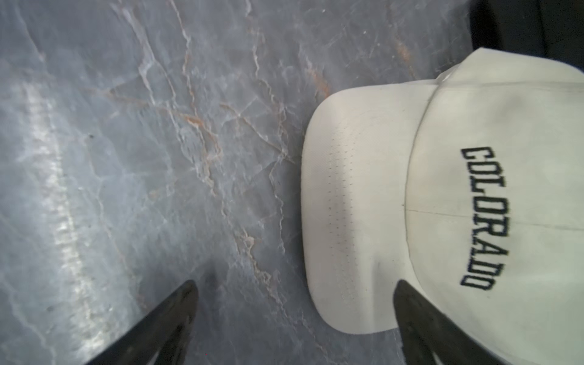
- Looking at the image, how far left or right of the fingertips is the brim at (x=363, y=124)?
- 3.8 centimetres to the right
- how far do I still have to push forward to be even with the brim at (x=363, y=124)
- 5.3 centimetres
